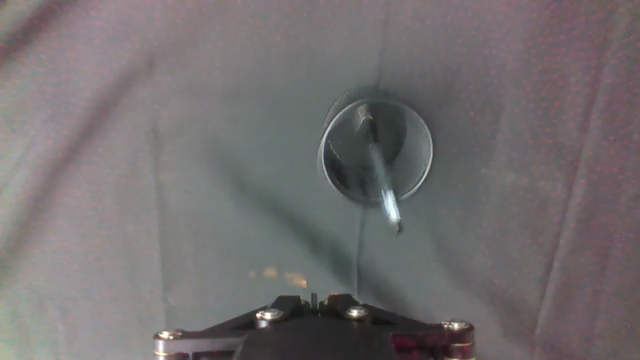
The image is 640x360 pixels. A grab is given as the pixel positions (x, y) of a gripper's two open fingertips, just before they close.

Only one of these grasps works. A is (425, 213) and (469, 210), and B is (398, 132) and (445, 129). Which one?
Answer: B

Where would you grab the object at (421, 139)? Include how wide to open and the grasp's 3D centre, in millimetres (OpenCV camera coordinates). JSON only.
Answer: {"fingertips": [[370, 176], [438, 171]], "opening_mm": 63, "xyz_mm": [75, -2, 419]}

